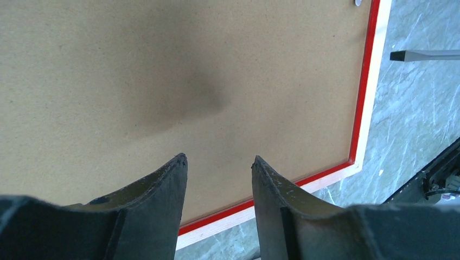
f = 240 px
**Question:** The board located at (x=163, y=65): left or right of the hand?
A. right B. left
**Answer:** B

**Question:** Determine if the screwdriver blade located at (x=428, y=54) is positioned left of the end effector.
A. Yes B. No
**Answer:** B

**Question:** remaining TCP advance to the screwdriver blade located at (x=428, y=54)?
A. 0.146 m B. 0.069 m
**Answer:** B

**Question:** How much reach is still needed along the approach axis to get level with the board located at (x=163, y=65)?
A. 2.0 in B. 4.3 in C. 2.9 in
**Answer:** A

